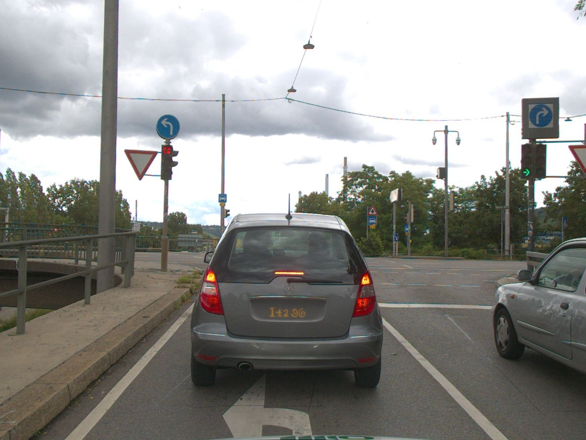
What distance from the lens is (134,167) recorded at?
1500 cm

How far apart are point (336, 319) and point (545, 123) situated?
1241 centimetres

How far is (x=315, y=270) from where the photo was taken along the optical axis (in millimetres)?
5410

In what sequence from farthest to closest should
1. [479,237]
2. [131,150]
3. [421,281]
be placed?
1. [479,237]
2. [421,281]
3. [131,150]

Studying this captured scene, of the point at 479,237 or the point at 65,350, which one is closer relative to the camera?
the point at 65,350

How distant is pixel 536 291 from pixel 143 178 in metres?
11.0

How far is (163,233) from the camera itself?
38454 millimetres

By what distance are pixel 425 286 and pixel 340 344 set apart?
405 inches

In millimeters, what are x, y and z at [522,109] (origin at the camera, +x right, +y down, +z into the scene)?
(6002, -2759, 15410)

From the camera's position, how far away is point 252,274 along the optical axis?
5.08 metres

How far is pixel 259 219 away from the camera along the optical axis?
17.3ft

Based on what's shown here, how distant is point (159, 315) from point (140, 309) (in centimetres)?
61

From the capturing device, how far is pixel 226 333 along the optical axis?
500 cm

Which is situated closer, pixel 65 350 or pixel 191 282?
pixel 65 350

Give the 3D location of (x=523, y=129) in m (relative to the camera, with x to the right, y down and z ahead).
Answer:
(6.04, -2.26, 15.49)

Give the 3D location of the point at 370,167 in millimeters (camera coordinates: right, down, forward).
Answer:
(9793, -6349, 75080)

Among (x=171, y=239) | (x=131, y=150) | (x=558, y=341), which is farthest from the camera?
(x=171, y=239)

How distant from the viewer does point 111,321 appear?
7.63 meters

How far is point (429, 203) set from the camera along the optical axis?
55008 millimetres

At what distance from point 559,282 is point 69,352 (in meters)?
4.92

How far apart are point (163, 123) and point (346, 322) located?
37.0 ft

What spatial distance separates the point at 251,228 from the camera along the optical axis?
5.18 metres
